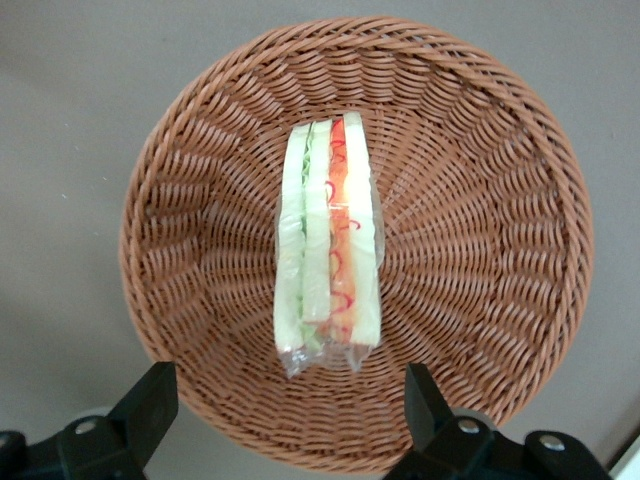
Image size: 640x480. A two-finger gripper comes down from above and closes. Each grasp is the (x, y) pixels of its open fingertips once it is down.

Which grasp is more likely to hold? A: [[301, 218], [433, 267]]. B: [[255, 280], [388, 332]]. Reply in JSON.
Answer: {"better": "B", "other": "slips"}

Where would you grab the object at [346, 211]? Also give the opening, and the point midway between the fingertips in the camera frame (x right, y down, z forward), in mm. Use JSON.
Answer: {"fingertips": [[253, 306], [407, 278]], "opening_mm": 78, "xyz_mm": [3, 23, 192]}

